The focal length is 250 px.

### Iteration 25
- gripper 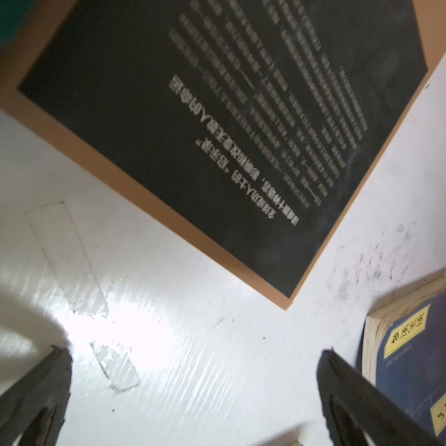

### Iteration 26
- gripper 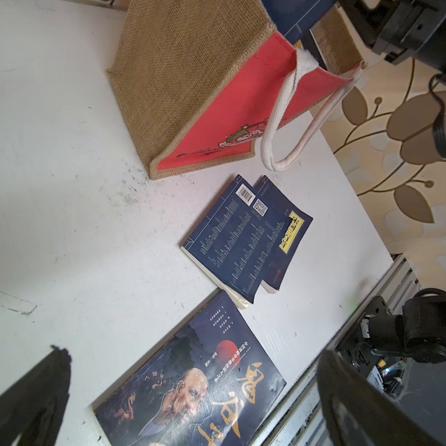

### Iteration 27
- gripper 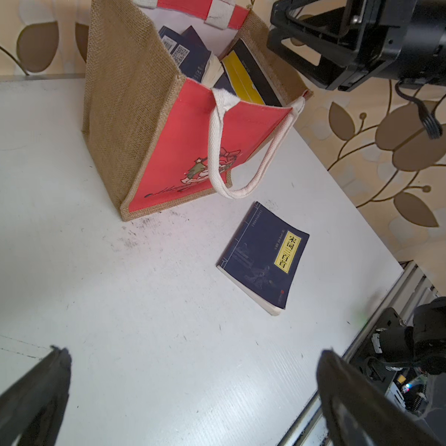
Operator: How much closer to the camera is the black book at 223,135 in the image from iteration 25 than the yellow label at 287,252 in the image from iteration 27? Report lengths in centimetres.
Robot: 40.7
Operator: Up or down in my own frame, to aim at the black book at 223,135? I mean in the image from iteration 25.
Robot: up
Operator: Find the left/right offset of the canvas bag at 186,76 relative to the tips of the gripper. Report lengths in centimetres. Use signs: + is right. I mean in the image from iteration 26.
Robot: -0.9
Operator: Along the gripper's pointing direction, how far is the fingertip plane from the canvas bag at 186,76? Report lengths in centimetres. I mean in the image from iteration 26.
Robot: 26.5
